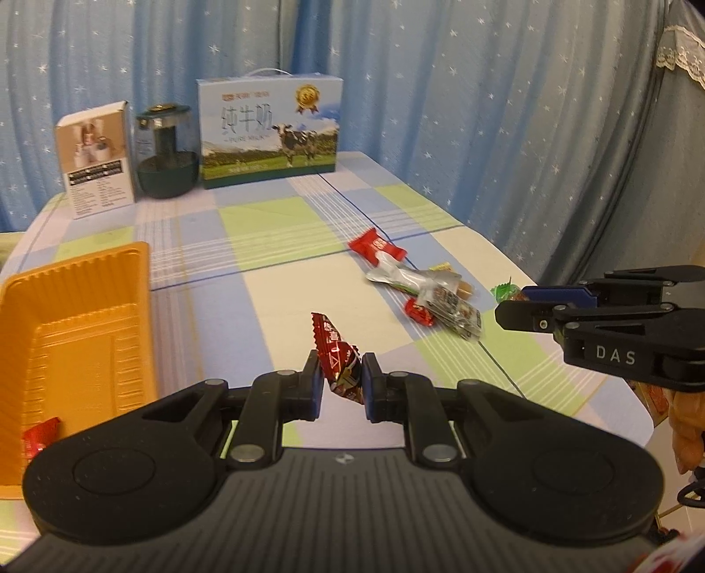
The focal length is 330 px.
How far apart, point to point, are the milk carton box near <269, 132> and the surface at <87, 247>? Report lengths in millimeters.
Roughly 382 mm
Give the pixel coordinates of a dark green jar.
<166, 149>
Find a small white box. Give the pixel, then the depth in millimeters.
<99, 158>, 428 mm
